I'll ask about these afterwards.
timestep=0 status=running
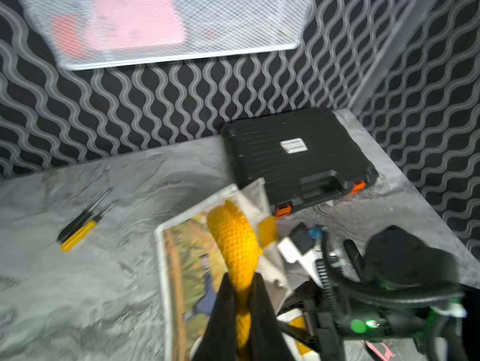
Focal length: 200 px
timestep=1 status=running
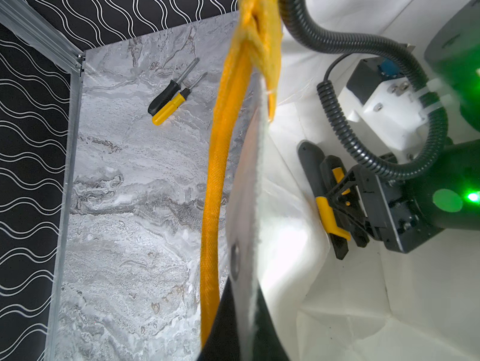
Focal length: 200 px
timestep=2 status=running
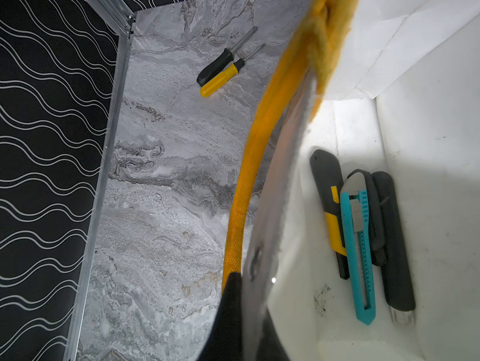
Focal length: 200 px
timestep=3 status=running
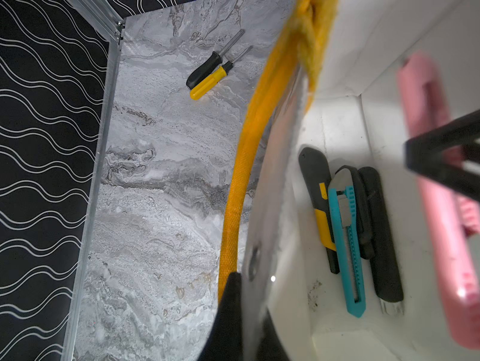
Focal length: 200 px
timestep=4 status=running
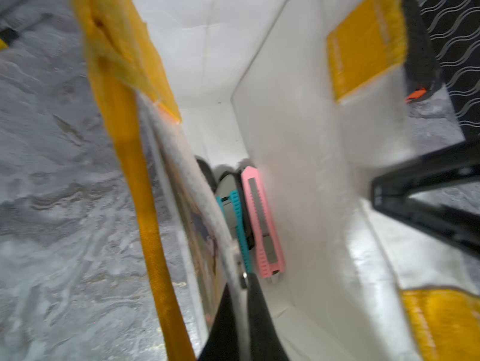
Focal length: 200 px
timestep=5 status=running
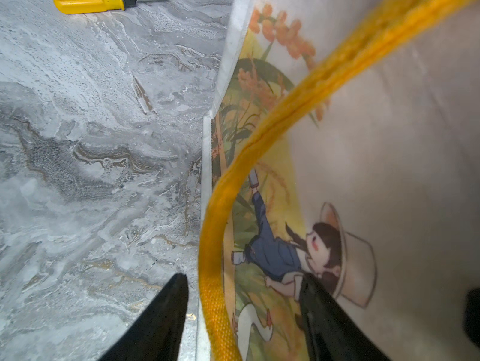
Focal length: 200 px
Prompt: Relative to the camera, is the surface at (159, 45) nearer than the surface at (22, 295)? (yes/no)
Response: no

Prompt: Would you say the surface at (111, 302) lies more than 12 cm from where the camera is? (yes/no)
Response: yes

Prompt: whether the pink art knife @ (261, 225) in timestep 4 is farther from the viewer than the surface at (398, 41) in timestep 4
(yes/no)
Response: yes

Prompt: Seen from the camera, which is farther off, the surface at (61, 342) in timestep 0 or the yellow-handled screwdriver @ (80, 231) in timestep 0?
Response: yellow-handled screwdriver @ (80, 231) in timestep 0

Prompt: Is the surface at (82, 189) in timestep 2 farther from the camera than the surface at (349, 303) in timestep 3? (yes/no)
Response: yes

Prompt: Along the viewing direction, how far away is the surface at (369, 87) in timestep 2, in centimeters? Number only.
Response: 25.2

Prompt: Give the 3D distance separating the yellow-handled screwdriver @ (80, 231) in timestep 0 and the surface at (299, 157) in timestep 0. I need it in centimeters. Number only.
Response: 54.5

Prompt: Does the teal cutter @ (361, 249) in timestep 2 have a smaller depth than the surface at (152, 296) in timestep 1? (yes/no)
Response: yes

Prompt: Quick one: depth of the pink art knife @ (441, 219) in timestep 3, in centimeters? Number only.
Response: 9.7

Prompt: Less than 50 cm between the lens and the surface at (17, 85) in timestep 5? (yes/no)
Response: yes

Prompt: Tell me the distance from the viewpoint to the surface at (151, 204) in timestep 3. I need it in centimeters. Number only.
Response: 34.9

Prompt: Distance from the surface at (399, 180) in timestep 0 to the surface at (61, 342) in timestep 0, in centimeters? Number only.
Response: 89.4

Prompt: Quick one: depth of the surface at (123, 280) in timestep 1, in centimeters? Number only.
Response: 34.9

